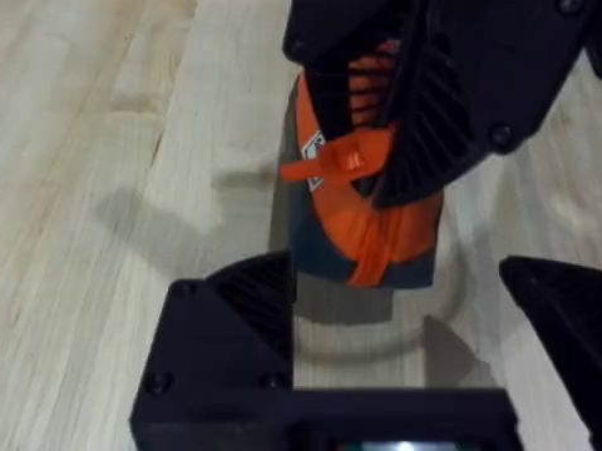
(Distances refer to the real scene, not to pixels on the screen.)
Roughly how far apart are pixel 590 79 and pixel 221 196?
357 millimetres

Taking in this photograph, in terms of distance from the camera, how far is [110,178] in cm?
32.2

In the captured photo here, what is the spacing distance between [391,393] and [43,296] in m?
0.251

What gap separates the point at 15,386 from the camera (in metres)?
0.252

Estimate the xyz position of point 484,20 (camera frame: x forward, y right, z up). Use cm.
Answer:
(12.0, 4.8, 5.4)

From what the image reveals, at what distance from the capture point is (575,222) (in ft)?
1.124

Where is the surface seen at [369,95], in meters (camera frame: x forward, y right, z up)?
(0.165, 0.025, 0.047)

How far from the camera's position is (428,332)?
0.290m

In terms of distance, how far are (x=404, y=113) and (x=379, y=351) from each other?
0.170 m

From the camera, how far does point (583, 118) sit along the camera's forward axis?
1.306ft

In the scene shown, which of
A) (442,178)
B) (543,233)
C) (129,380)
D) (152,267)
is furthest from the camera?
(543,233)

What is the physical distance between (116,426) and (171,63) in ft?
0.915

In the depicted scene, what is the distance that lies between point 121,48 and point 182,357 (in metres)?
0.341

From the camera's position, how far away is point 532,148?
1.230 feet

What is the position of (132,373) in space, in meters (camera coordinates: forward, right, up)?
(0.260, -0.097, -0.085)

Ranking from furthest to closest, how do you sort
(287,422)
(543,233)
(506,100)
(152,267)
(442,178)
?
(543,233) > (152,267) > (442,178) > (506,100) > (287,422)

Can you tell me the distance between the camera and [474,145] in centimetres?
13.6

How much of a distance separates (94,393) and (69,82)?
0.243 meters

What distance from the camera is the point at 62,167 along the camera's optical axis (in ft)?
1.058

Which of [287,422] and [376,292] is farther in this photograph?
[376,292]

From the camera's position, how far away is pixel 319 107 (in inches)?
6.83

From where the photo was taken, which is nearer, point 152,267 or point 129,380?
point 129,380

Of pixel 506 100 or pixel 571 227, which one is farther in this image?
pixel 571 227
